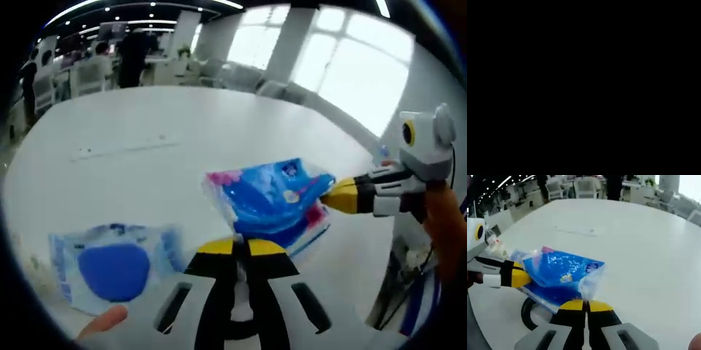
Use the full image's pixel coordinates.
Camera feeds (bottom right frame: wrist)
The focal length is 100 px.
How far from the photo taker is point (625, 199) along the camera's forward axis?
2.380 m

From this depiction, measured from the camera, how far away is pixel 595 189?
74.44 inches

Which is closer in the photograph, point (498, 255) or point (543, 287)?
point (543, 287)

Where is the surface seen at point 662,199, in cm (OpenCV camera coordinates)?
(195.2, -150.5, 157.2)

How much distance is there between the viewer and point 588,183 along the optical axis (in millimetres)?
1817

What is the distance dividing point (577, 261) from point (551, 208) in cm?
81.7

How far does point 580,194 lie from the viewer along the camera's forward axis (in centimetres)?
211.1

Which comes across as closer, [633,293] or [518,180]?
[633,293]

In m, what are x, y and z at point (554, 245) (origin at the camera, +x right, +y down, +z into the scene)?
(-0.116, -0.068, 0.389)

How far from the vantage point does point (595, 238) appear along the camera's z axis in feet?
1.280

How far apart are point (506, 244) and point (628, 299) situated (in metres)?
0.646

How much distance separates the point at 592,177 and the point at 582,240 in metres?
2.315

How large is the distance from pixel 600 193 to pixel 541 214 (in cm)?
208.5

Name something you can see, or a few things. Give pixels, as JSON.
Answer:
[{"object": "dark ring", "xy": [527, 313]}]

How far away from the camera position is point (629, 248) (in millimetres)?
331

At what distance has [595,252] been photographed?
0.336m

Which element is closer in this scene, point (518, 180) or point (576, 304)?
point (576, 304)

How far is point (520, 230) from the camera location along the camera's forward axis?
0.553 metres
